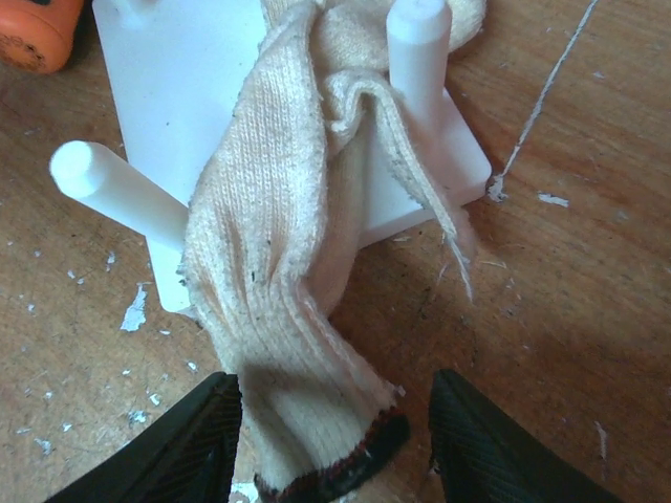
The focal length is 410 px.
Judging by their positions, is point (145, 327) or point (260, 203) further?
point (145, 327)

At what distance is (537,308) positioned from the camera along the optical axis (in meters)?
0.13

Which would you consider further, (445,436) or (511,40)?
(511,40)

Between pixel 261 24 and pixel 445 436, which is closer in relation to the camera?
pixel 445 436

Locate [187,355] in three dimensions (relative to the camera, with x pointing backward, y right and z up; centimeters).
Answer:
(-14.8, -5.3, -3.9)

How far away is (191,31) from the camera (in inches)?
6.75

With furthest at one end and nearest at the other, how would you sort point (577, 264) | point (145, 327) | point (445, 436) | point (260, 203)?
point (145, 327)
point (577, 264)
point (260, 203)
point (445, 436)

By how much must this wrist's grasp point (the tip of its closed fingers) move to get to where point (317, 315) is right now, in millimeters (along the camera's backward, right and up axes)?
(-1, -4, 17)

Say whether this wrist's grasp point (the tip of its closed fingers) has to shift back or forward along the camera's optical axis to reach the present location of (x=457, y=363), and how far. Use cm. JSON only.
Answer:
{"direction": "forward", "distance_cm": 3.6}

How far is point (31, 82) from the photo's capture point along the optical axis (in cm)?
20.1

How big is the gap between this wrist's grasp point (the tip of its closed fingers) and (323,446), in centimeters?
1.4

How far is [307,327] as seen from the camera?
9.4 centimetres

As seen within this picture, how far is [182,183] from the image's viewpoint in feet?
0.49

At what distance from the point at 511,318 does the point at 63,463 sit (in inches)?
6.48

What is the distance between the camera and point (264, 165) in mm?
109

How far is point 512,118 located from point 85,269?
179 millimetres

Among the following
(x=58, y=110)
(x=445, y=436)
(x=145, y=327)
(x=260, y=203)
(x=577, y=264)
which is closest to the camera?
(x=445, y=436)

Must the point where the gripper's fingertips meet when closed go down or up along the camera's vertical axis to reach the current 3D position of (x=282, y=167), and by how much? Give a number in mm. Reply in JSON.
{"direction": "up", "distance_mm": 55}

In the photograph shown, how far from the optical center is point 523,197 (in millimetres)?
143

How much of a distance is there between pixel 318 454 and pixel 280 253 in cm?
4.9

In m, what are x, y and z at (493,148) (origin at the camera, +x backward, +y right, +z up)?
(-0.150, 0.060, 0.037)

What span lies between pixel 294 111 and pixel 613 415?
129 millimetres

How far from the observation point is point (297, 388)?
96mm

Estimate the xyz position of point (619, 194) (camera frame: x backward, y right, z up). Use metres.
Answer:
(-0.137, 0.098, 0.019)

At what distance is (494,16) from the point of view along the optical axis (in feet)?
0.54

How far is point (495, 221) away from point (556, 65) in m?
0.07

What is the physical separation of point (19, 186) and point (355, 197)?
0.16 m
